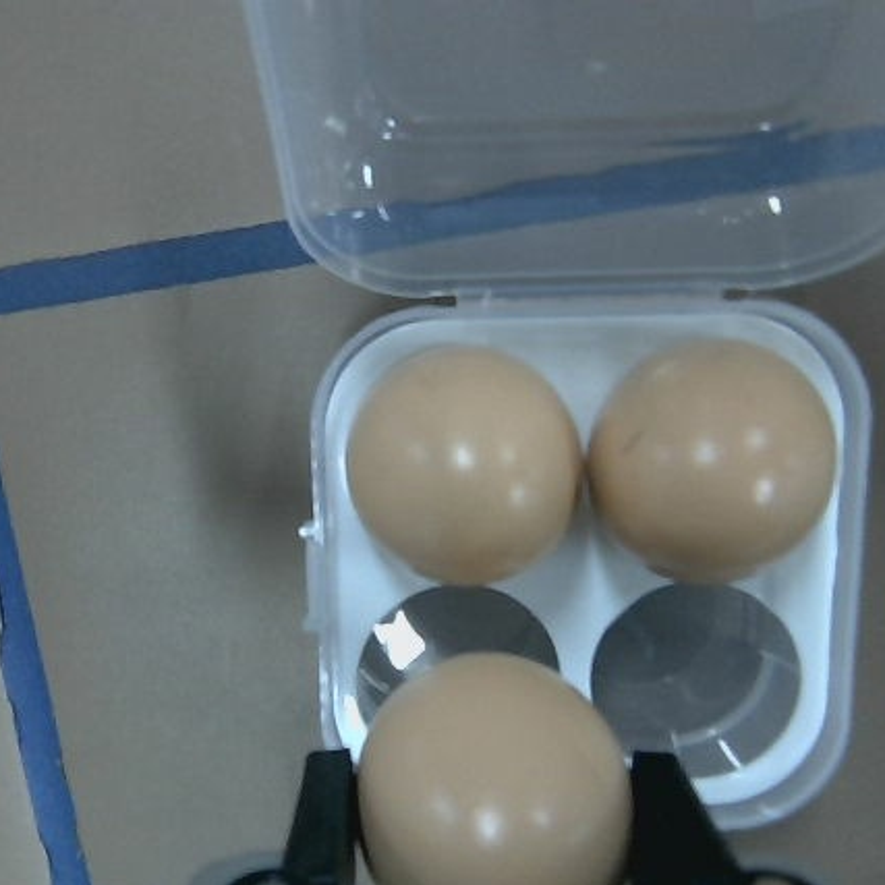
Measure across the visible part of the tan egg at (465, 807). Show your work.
Real span ≈ 3.9 cm
Endpoints: (359, 807), (631, 807)
Span in the image = 631 − 359 = 272 px
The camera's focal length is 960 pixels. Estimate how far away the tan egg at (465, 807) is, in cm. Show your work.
Depth = focal length × real span / span in the image = 960 × 3.9 / 272 = 13.8 cm
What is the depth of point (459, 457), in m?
0.156
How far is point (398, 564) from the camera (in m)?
0.185
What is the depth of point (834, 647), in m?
0.189
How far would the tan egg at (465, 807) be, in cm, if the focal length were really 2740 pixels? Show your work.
Depth = focal length × real span / span in the image = 2740 × 3.9 / 272 = 39.3 cm
